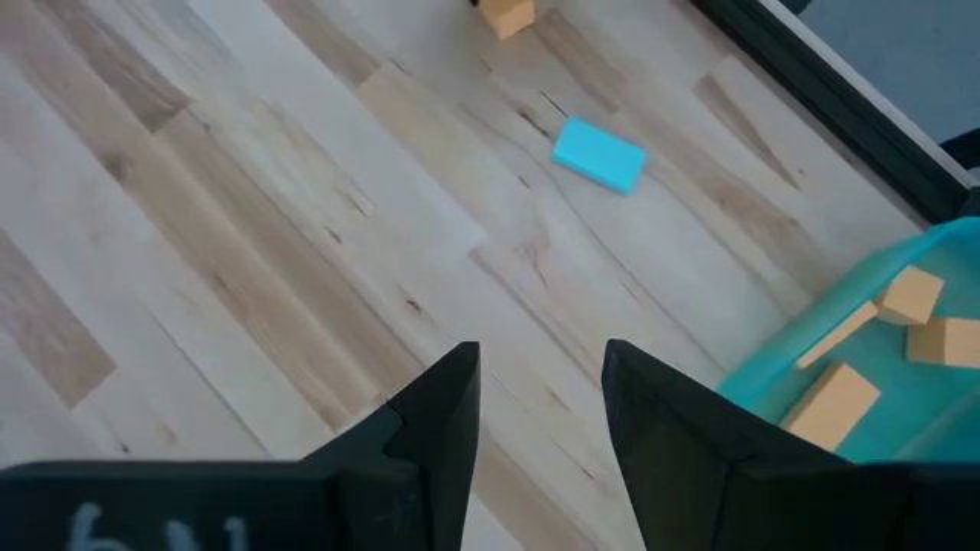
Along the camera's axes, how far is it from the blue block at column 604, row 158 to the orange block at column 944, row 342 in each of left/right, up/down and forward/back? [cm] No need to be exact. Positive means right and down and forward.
(21, 12, -4)

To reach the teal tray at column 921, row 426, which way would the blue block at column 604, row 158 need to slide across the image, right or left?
right

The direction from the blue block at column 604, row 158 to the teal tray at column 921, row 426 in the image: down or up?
down

